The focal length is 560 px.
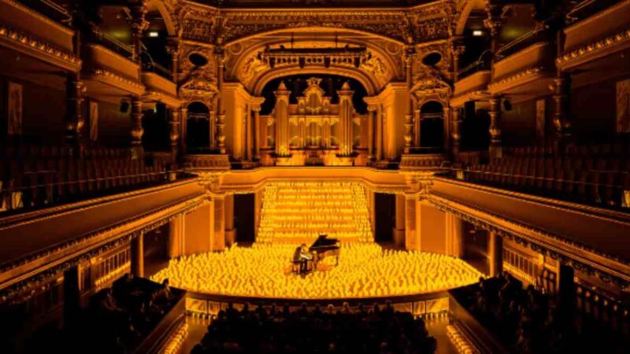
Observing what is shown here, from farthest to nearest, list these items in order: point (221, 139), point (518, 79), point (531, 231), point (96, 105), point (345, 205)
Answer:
point (345, 205) > point (221, 139) > point (96, 105) > point (518, 79) > point (531, 231)

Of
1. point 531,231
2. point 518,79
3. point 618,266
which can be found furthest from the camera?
point 518,79

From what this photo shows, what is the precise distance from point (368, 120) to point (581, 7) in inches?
528

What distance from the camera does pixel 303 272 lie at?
558 inches

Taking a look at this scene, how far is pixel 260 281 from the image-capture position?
43.0ft

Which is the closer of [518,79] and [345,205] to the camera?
[518,79]

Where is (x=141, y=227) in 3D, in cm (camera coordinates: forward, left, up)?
(1012, 313, -92)

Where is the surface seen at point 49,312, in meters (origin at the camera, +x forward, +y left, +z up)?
(10.55, 5.00, -2.56)

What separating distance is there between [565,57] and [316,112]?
14.1m

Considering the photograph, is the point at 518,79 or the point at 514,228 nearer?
the point at 514,228

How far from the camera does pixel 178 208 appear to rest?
1324cm

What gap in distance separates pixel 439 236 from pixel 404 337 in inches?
400

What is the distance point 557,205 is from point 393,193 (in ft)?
39.0

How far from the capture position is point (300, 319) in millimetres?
8875

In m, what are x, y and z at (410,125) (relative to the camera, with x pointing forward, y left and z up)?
(18.52, -3.16, 1.70)

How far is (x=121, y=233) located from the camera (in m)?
9.00

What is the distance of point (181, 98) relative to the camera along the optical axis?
17891 mm

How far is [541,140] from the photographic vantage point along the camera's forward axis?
46.1ft

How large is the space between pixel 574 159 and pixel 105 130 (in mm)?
11907

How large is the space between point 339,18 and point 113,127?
8218 mm

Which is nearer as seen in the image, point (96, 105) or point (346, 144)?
point (96, 105)

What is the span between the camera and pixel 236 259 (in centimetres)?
1591

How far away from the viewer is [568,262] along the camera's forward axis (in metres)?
6.73
